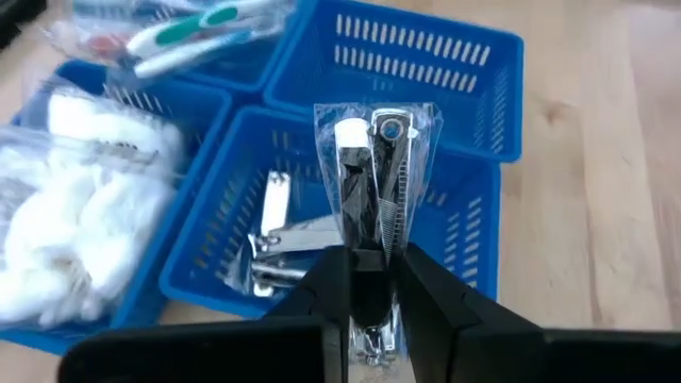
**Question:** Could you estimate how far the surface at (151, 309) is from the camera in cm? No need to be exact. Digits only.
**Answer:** 18

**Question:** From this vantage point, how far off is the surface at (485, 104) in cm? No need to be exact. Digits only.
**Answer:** 26

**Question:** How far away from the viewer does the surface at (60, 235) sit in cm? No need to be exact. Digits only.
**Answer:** 15

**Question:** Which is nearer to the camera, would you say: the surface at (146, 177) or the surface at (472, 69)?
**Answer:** surface at (146, 177)

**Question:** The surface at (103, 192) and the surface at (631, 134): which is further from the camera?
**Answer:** surface at (631, 134)

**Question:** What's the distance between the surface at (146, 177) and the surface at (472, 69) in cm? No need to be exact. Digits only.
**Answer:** 24

